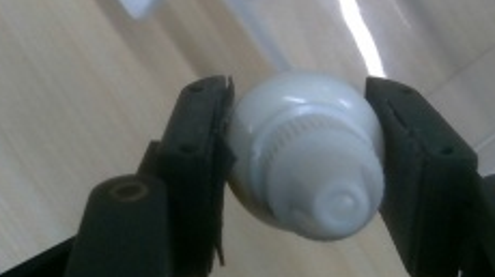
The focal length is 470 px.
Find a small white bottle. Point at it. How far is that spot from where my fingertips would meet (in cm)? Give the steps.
Where the fingertips would meet: pixel (288, 108), depth: about 11.2 cm
Small white bottle: pixel (304, 136), depth: about 7.6 cm
Forward = object depth - fingertip depth = 7.6 - 11.2 = -3.6 cm
Right of the fingertips: about 0.0 cm
Down from the fingertips: about 0.2 cm
Straight-line distance = sqrt(forward^2 + right^2 + down^2) = sqrt((-3.6)^2 + 0.0^2 + 0.2^2) = 3.6 cm
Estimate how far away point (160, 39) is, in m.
0.261
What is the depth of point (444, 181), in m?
0.073
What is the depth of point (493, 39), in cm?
26.9
